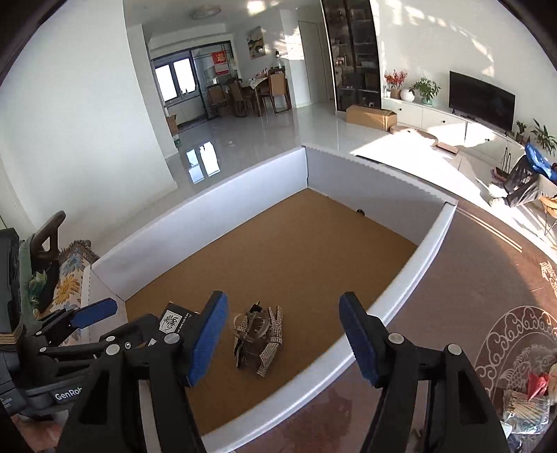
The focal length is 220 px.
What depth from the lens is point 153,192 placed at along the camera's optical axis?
67.26 inches

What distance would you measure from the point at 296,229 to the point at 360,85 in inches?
121.21

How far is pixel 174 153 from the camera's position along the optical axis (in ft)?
8.98

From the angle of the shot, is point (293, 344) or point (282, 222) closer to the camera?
point (293, 344)

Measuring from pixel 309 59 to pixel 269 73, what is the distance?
34.92 inches

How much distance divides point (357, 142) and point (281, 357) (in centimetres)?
228.0

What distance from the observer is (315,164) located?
0.41m

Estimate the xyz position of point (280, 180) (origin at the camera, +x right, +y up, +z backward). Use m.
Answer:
(0.003, 0.089, -0.415)

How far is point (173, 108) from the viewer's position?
3.83 meters

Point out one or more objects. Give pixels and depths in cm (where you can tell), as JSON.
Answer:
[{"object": "hair clip", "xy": [259, 341], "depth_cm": 22.4}, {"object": "black box", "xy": [175, 321]}]

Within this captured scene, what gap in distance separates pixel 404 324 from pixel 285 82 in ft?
13.91

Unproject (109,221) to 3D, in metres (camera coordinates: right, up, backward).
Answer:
(-1.510, 0.067, -1.503)

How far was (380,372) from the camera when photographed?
0.06 metres

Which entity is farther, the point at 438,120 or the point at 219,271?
the point at 438,120

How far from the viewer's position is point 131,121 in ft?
4.22

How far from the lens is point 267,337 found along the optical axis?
8.88 inches

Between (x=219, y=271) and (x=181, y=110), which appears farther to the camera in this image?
(x=181, y=110)

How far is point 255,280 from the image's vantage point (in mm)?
295
